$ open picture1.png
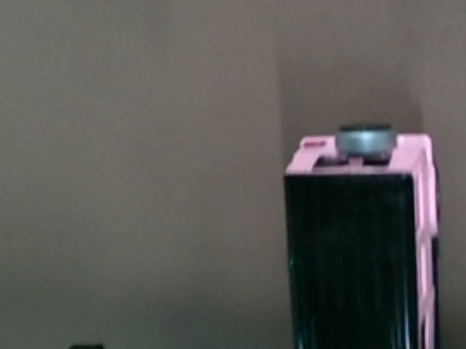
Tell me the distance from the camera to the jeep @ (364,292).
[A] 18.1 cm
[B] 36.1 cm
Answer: [A]
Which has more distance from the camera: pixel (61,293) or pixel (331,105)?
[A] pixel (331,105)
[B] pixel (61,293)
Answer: [B]
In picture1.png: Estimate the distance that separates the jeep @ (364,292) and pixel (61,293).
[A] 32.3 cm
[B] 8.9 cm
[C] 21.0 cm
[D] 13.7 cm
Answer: [D]
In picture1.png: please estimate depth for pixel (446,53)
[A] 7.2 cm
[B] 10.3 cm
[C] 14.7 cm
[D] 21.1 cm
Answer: [D]
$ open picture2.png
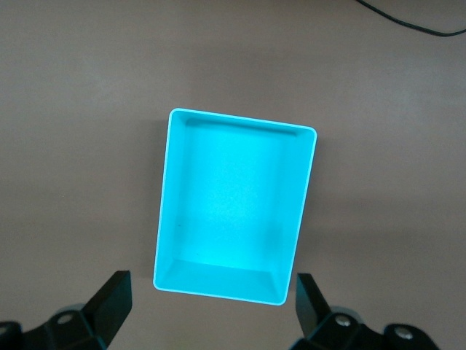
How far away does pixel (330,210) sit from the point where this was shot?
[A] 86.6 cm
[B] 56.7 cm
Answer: [B]
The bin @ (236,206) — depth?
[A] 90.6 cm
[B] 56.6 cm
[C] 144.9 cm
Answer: [B]
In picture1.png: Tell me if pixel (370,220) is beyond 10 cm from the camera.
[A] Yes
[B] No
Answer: [A]
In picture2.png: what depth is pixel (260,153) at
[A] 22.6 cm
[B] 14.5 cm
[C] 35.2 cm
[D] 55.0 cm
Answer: [D]
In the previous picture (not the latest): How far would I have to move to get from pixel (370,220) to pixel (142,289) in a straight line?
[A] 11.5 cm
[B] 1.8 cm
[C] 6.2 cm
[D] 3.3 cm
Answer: [A]
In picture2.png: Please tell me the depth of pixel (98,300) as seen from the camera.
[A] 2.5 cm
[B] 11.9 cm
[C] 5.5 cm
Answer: [B]
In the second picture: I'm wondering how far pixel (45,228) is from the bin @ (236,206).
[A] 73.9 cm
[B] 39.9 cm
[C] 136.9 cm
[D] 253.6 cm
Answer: [B]
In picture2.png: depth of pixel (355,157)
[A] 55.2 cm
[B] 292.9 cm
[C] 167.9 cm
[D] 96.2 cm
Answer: [A]
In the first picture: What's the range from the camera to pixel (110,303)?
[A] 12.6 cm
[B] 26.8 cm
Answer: [B]
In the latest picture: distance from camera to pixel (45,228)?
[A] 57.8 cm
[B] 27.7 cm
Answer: [A]
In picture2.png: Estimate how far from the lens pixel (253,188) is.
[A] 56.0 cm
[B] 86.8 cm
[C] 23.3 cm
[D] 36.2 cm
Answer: [A]
